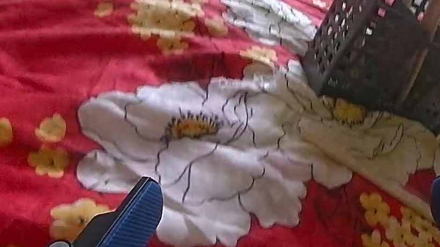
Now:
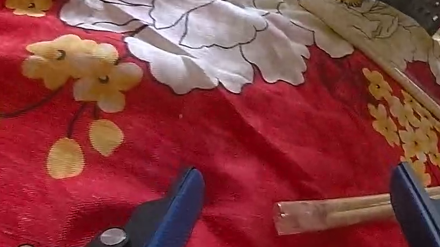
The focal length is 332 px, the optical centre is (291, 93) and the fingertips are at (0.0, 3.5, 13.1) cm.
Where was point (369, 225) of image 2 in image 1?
out of view
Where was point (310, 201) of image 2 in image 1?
out of view
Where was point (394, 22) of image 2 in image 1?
[397, 133]
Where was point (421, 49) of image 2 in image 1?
[426, 154]
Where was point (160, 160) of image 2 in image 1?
out of view
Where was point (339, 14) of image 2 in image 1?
[339, 139]
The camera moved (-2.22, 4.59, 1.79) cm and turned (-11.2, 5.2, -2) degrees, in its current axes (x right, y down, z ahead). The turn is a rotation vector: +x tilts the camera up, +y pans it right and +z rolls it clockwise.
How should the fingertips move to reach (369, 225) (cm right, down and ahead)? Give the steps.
Match in image 1: out of view, so can't triangulate
Estimated depth: about 13.6 cm
Right of the camera: about 3.5 cm
Down from the camera: about 5.9 cm
From the fingertips = (right, down, depth) - fingertips = (3.5, 5.9, 13.6) - (0.0, 3.5, 13.1) = (3.5, 2.4, 0.5) cm
Between the fingers? no
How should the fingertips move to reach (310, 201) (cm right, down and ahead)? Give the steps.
Match in image 1: out of view, so can't triangulate
Estimated depth: about 13.1 cm
Right of the camera: about 0.8 cm
Down from the camera: about 4.5 cm
From the fingertips = (right, down, depth) - fingertips = (0.8, 4.5, 13.1) - (0.0, 3.5, 13.1) = (0.8, 1.0, 0.0) cm
Between the fingers? yes
